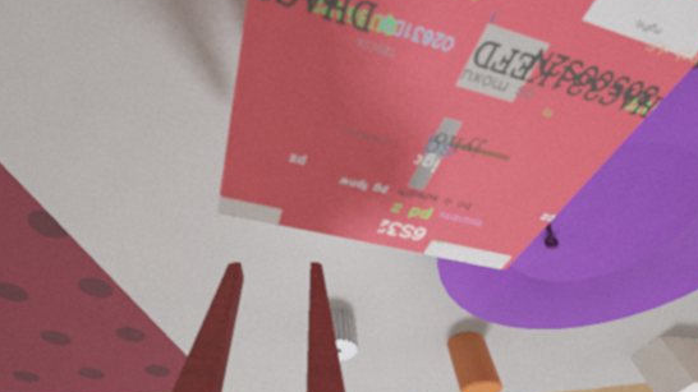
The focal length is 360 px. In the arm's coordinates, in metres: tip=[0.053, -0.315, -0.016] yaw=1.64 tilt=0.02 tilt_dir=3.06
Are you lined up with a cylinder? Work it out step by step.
Cylinder: pixel (473, 366)
Going straight down, the gripper lands at: (286, 186)
Error right in the picture: about 0.125 m
Error up in the picture: about -0.153 m
Picture right, in the arm's axes = (cos(yaw), sin(yaw)) = (cos(1.64), sin(1.64)) = (-0.069, 0.998)
Picture up, in the arm's axes = (-sin(yaw), cos(yaw)) = (-0.998, -0.069)
Move = error right * picture right + error up * picture up = 0.125 * (-0.069, 0.998) + (-0.153) * (-0.998, -0.069) = (0.144, 0.135) m
New position = tip + move = (0.053, -0.315) + (0.144, 0.135) = (0.197, -0.180) m
Distance to move = sqrt(0.144^2 + 0.135^2) = 0.197 m
Lined up (within 0.02 m)? 0.197 >= 0.02, so no
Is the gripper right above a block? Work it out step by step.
Block: pixel (683, 370)
Going straight down, the gripper lands at: (286, 186)
Error right in the picture: about 0.283 m
Error up in the picture: about -0.164 m
Picture right, in the arm's axes = (cos(yaw), sin(yaw)) = (cos(1.64), sin(1.64)) = (-0.069, 0.998)
Picture up, in the arm's axes = (-sin(yaw), cos(yaw)) = (-0.998, -0.069)
Move = error right * picture right + error up * picture up = 0.283 * (-0.069, 0.998) + (-0.164) * (-0.998, -0.069) = (0.144, 0.294) m
New position = tip + move = (0.053, -0.315) + (0.144, 0.294) = (0.197, -0.021) m
Distance to move = sqrt(0.144^2 + 0.294^2) = 0.327 m
Lined up (within 0.02 m)? 0.327 >= 0.02, so no
